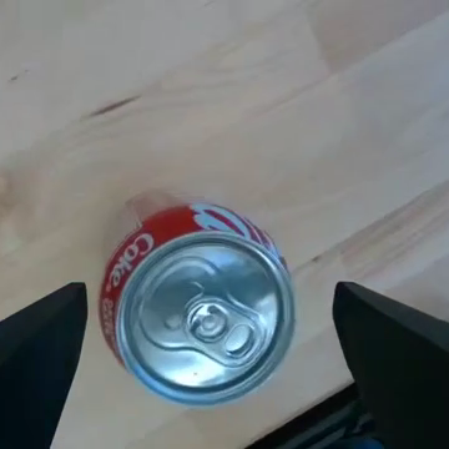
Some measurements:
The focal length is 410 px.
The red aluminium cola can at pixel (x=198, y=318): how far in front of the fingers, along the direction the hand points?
2.0 cm

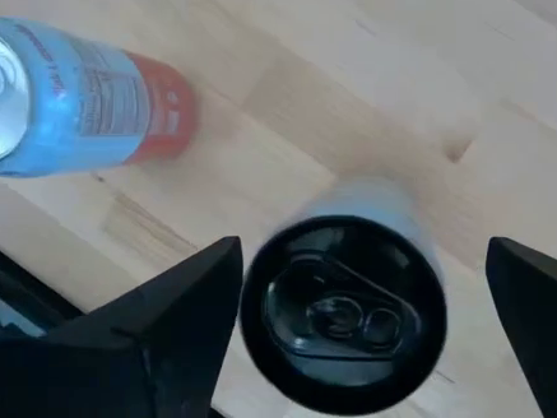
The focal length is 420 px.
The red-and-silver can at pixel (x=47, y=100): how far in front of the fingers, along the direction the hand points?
6.1 cm

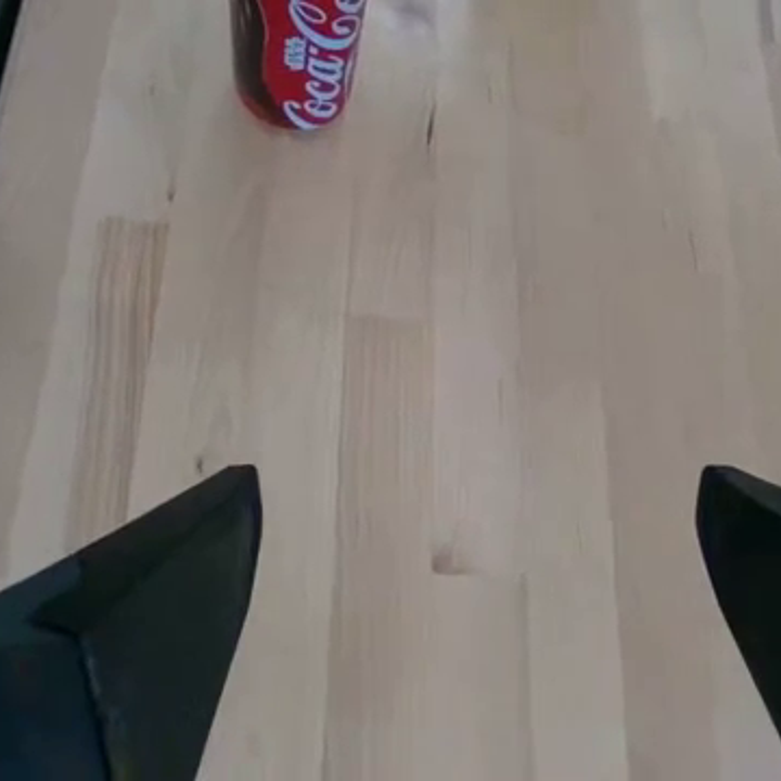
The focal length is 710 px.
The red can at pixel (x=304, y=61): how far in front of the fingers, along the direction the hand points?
27.9 cm

